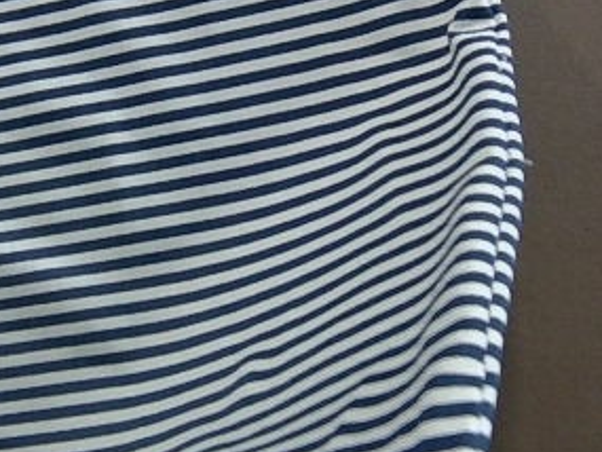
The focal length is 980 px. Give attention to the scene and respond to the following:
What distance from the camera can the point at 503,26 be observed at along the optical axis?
257 millimetres

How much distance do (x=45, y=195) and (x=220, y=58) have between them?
0.06 meters

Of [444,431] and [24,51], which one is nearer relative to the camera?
[444,431]

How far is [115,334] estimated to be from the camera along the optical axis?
0.27 metres

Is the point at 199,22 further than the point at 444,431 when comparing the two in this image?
Yes

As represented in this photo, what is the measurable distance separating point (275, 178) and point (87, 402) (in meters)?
0.08

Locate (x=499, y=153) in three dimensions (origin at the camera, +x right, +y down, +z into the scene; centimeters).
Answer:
(4.9, -1.8, 24.3)

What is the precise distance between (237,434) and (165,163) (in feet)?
0.25

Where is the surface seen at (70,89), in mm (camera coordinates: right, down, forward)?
(-65, -38, 272)

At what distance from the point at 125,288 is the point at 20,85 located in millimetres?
65

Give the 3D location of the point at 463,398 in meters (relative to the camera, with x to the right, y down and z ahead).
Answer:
(0.034, 0.036, 0.210)

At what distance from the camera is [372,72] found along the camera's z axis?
0.872 feet

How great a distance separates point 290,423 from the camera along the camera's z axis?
0.795ft

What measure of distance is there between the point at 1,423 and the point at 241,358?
7.0 centimetres

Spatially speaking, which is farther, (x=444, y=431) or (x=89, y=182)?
(x=89, y=182)

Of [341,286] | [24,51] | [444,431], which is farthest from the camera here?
[24,51]

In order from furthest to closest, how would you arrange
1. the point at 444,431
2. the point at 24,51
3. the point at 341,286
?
the point at 24,51
the point at 341,286
the point at 444,431

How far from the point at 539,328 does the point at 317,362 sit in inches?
2.34

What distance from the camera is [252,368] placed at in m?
0.26

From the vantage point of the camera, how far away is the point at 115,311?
0.27 metres

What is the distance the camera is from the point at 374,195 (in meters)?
0.26

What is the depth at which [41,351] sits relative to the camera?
271 mm

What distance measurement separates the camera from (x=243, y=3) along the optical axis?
0.27m
